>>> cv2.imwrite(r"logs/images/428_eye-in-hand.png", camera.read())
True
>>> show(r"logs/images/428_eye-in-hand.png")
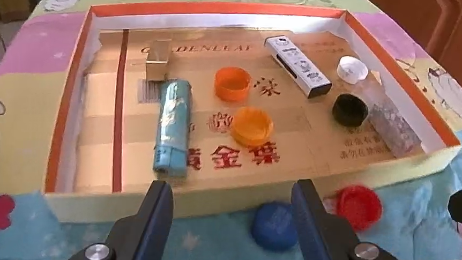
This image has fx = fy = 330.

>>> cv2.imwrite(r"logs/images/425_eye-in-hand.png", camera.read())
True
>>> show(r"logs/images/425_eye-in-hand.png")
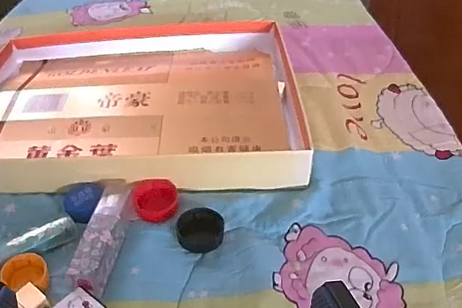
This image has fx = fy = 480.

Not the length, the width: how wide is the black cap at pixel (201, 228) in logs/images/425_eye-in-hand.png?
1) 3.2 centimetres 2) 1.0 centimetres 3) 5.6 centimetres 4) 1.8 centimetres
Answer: 1)
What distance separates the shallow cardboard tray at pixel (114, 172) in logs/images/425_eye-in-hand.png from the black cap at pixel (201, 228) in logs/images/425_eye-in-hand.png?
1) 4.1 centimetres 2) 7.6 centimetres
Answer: 2)
